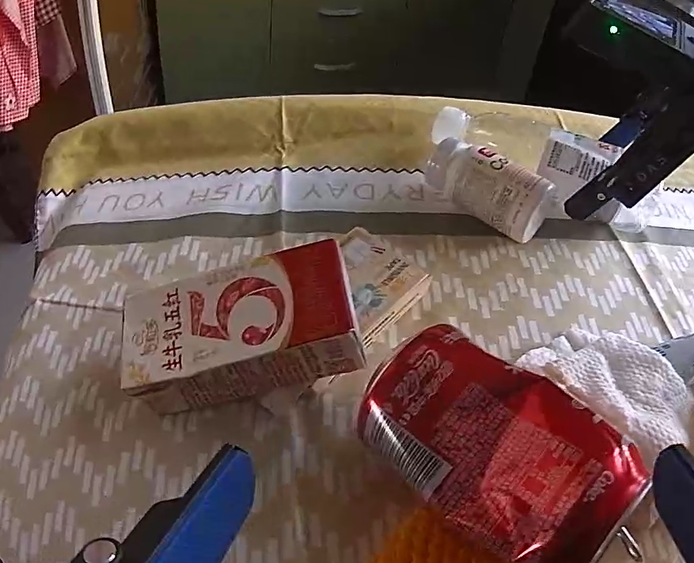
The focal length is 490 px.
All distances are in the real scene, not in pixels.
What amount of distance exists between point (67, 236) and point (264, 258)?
19.3 cm

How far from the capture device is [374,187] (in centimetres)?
35.3

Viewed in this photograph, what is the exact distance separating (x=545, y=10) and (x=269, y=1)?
920 millimetres

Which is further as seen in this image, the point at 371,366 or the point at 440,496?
the point at 371,366

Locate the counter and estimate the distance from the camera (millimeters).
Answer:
(62, 447), 214 millimeters

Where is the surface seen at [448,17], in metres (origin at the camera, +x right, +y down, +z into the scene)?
(0.323, -0.978, 1.581)

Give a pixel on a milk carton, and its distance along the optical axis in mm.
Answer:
[244,329], 209 mm

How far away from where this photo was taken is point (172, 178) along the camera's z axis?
0.358m

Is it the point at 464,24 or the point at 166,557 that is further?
the point at 464,24

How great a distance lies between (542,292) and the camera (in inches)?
11.39

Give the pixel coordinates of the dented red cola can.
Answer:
[497, 447]

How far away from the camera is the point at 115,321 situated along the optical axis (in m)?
0.268

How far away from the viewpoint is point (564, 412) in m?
0.156

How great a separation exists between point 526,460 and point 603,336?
5.26 inches

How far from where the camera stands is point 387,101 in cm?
38.9

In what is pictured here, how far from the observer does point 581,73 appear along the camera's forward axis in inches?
48.42

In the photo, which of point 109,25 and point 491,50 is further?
point 491,50

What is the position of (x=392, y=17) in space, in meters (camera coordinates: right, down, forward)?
(0.117, -0.948, 1.560)

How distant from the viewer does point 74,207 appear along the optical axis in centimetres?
33.7

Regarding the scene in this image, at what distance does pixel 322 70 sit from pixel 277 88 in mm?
180
